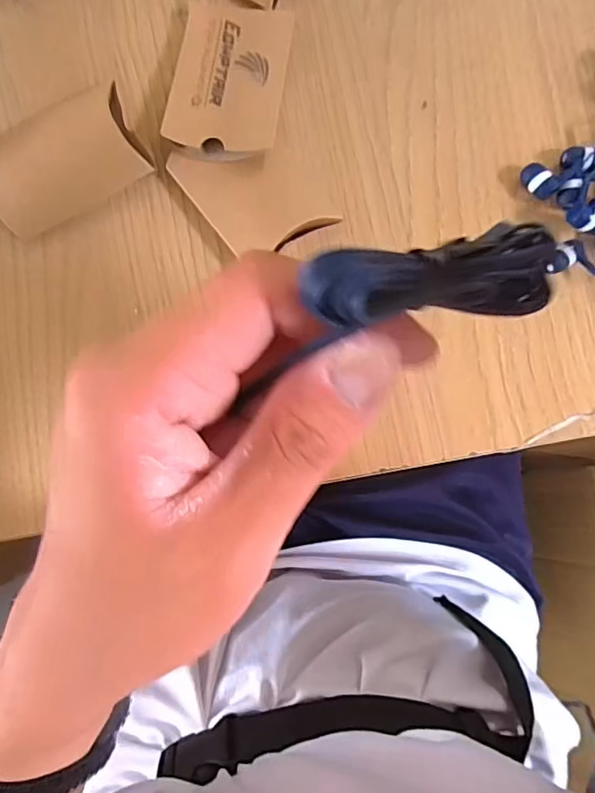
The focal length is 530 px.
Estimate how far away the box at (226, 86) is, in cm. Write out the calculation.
Edge pixels: (249, 8), (225, 152)
True size ≈ 7.5 cm
Size in pixels = sqrt((249 - 225)^2 + (152 - 8)^2) = 146 px
Depth = focal length * true size / size in pixels = 530 * 7.5 / 146 = 27.2 cm
